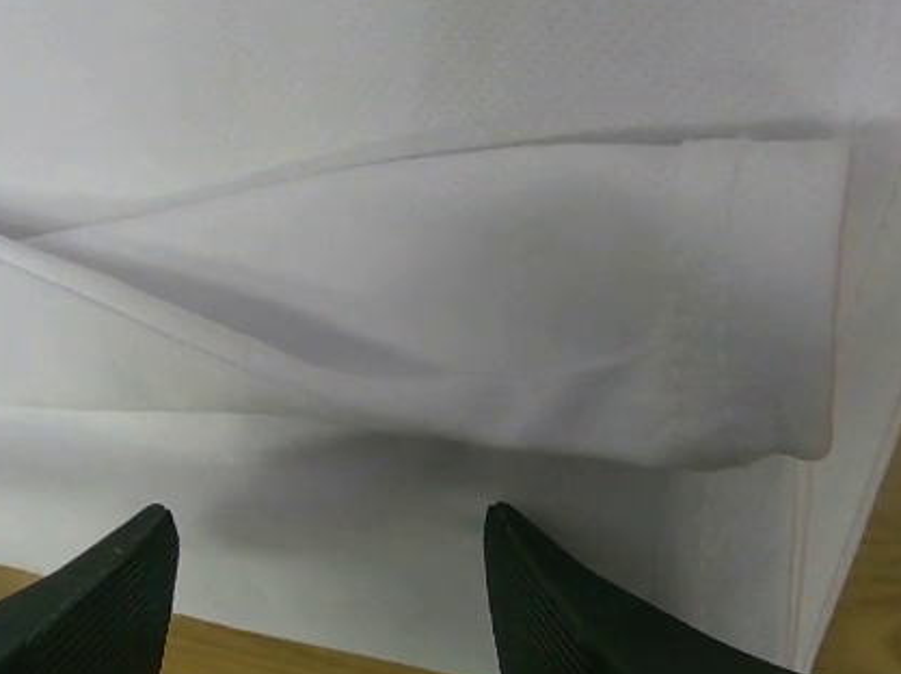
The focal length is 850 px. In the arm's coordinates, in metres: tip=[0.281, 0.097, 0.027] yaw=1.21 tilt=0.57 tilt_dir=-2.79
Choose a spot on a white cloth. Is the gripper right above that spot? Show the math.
White cloth: pixel (361, 81)
Spot straight below the gripper: (354, 487)
Gap right in the image: about 0.003 m
Gap up in the image: about 0.072 m
Image right, in the arm's axes = (cos(yaw), sin(yaw)) = (cos(1.21), sin(1.21)) = (0.353, 0.936)
Image up, in the arm's axes = (-sin(yaw), cos(yaw)) = (-0.936, 0.353)
Move = gap right * image right + gap up * image up = 0.003 * (0.353, 0.936) + 0.072 * (-0.936, 0.353) = (-0.066, 0.028) m
New position = tip + move = (0.281, 0.097) + (-0.066, 0.028) = (0.215, 0.125) m
Length of the move = sqrt((-0.066)^2 + 0.028^2) = 0.072 m
Lined up (within 0.02 m)? 0.072 >= 0.02, so no
